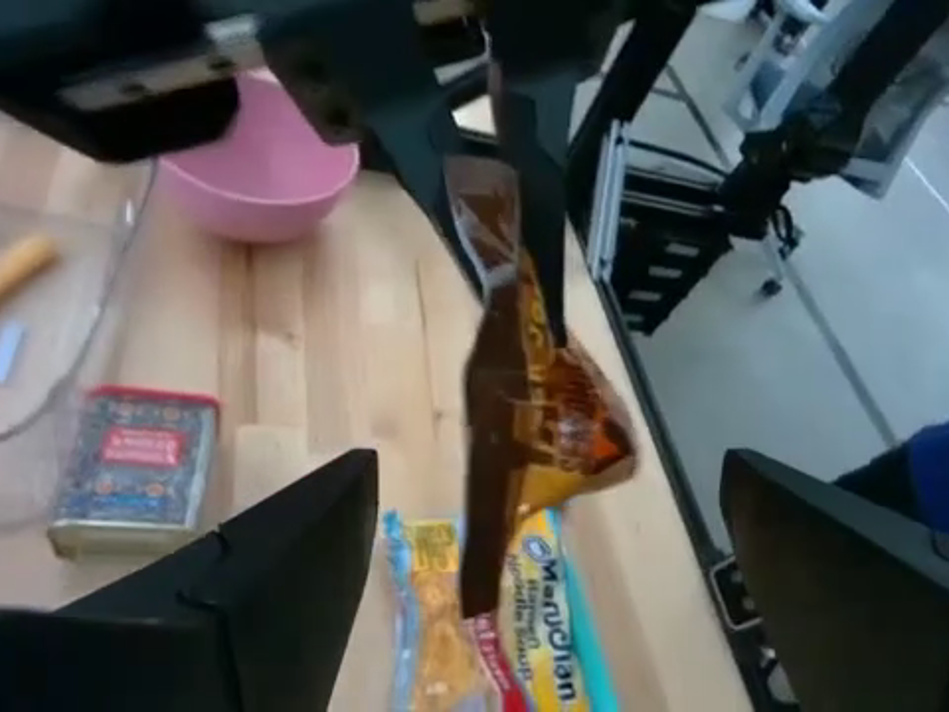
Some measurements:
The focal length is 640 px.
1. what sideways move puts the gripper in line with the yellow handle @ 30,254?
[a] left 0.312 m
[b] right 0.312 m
a
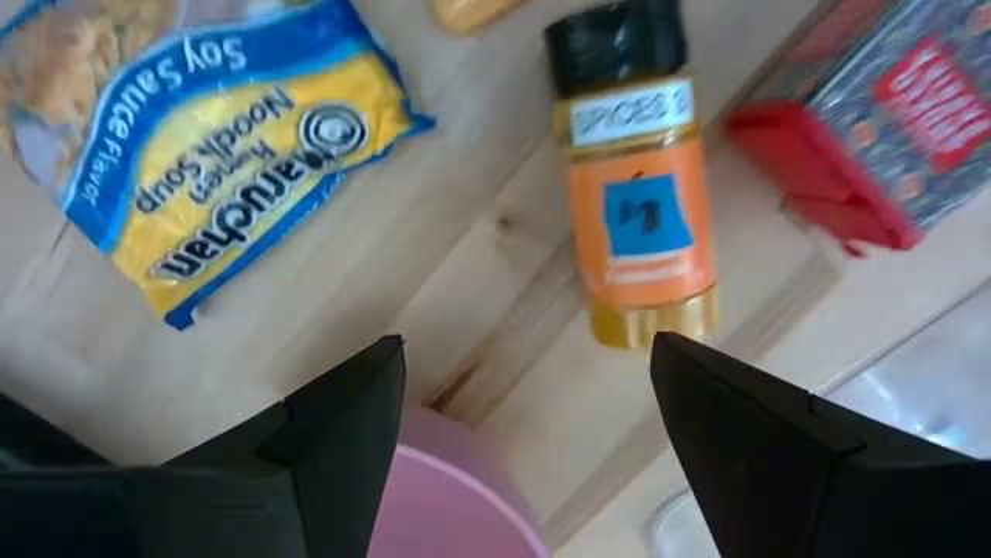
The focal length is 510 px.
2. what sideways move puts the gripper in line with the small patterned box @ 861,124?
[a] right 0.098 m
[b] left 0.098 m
a
